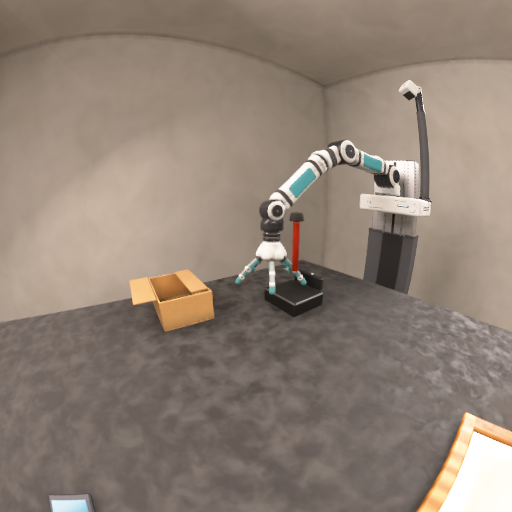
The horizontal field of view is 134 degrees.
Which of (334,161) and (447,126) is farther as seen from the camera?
(447,126)

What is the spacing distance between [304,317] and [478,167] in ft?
6.572

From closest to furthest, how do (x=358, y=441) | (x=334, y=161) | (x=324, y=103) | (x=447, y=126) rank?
(x=358, y=441)
(x=334, y=161)
(x=447, y=126)
(x=324, y=103)

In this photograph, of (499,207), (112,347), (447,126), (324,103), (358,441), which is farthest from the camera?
(324,103)

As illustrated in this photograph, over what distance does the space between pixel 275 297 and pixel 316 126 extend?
2350 millimetres

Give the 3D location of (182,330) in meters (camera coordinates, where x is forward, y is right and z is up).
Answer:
(0.581, -0.211, -0.214)

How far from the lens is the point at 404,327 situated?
542mm

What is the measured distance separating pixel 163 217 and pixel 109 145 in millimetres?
710

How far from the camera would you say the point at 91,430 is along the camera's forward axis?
8.80 inches

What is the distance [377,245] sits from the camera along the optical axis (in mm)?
1155

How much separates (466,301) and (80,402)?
2.511 m

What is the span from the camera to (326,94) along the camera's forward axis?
2168 mm

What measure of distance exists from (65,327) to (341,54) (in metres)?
2.791

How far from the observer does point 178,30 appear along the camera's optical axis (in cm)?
103.5

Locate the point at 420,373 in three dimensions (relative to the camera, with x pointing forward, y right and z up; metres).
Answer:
(0.356, 0.381, -0.272)

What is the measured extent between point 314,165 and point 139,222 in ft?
4.309

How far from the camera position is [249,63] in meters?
1.577

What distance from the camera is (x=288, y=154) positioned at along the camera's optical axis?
2091 millimetres

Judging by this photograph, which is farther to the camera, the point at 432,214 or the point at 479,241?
the point at 432,214

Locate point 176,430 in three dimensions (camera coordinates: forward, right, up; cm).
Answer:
(27.5, -13.6, -29.9)

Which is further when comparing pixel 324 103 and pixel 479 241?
pixel 324 103

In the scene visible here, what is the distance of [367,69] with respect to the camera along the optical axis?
1541 mm

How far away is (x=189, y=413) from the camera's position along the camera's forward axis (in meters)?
0.315
